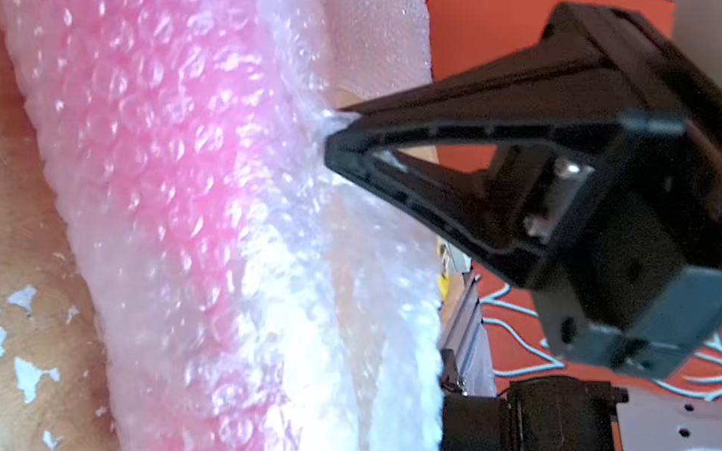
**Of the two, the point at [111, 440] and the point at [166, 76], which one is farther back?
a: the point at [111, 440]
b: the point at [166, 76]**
a: the point at [111, 440]

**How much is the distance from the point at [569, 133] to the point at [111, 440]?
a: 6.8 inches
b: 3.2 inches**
a: 6.8 inches

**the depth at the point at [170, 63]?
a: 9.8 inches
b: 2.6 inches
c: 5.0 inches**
c: 5.0 inches

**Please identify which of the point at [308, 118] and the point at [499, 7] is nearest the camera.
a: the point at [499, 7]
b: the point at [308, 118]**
b: the point at [308, 118]

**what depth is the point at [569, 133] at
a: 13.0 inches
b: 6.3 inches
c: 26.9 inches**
b: 6.3 inches

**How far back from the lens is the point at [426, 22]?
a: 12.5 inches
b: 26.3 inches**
b: 26.3 inches

